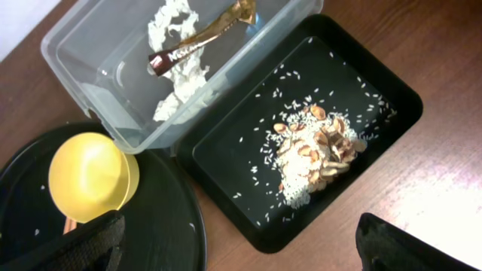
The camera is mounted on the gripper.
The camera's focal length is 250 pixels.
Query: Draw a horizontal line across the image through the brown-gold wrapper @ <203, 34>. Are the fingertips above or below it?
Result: The fingertips appear below the brown-gold wrapper @ <203, 34> in the image.
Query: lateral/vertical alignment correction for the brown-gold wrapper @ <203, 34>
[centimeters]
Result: Slide 5.1 cm left and 5.7 cm up.
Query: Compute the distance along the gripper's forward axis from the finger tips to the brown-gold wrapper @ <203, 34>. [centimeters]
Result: 29.8 cm from the fingertips.
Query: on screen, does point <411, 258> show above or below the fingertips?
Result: In the photo, point <411, 258> is below the fingertips.
